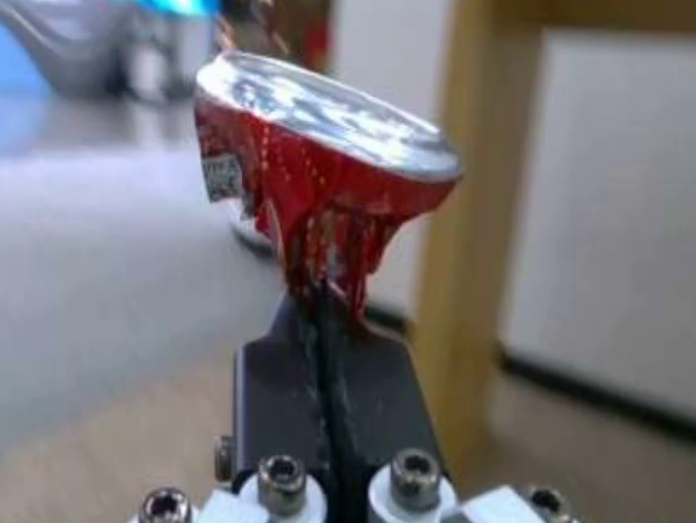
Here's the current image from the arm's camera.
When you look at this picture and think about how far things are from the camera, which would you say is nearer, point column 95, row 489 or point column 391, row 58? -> point column 95, row 489
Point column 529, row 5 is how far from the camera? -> 95.6cm
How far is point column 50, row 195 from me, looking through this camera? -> 220.5cm
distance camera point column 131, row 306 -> 137.7cm
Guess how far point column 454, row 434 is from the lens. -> 100.6cm
